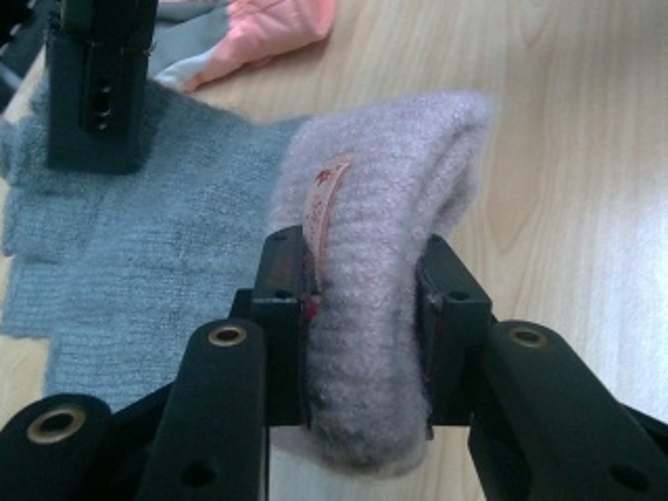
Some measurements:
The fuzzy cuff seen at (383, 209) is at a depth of 89 mm.
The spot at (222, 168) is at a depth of 133 mm.
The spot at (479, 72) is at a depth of 265 mm.
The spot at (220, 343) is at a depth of 66 mm.
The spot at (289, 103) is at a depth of 305 mm.
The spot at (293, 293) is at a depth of 74 mm.
